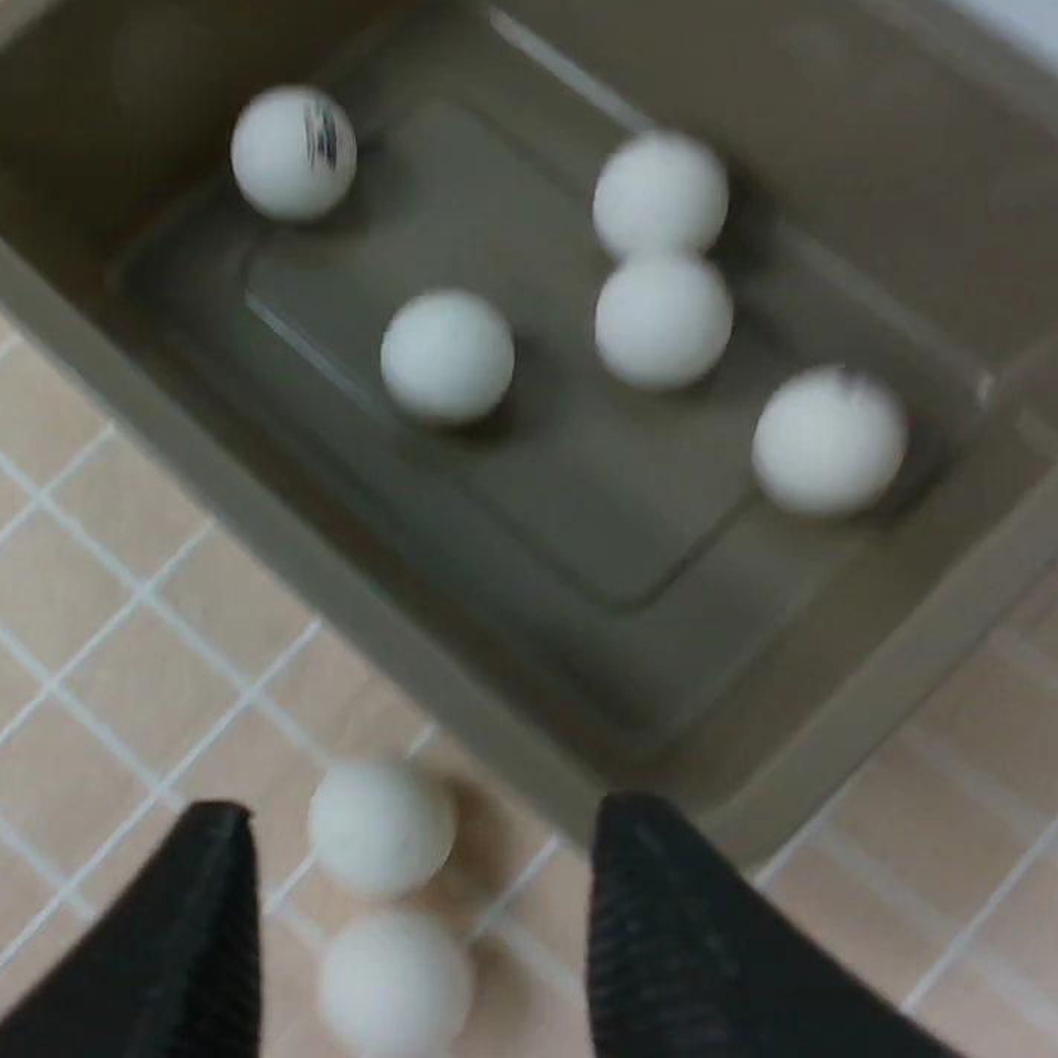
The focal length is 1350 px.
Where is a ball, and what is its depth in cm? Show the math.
Pixel: (831, 430)
Edge pixels: (812, 514), (848, 370)
Span in the image = √((848 − 812)² + (514 − 370)²) = 148 px
True span ≈ 4.1 cm
Distance = focal length × true span ÷ span in the image = 1350 × 4.1 ÷ 148 = 37.4 cm
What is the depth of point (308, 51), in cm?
45.5
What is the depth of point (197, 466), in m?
0.329
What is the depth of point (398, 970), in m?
0.341
